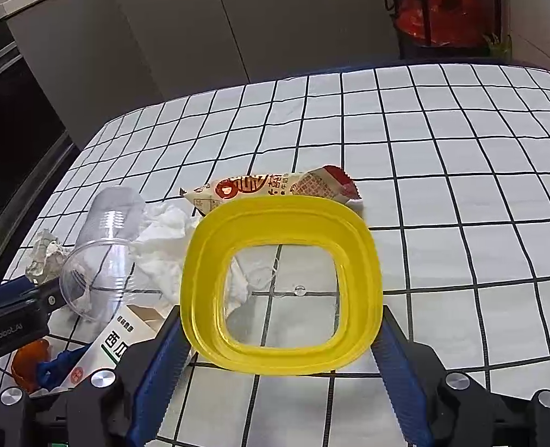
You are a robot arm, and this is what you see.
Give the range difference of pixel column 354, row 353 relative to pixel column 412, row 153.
-5.8 inches
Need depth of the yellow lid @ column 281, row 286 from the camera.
7.8 inches
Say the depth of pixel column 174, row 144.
14.2 inches
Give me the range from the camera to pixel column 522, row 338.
5.2 inches
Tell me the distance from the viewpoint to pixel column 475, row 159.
8.9 inches
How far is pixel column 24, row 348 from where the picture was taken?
7.4 inches
